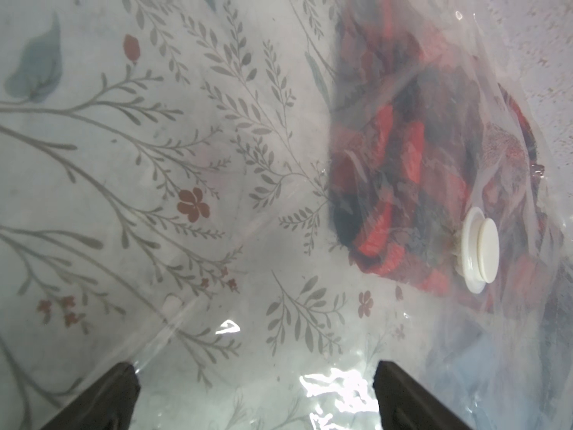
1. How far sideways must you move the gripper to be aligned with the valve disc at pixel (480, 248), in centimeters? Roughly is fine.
right 14 cm
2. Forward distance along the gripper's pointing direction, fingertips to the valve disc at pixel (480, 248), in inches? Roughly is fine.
3 in
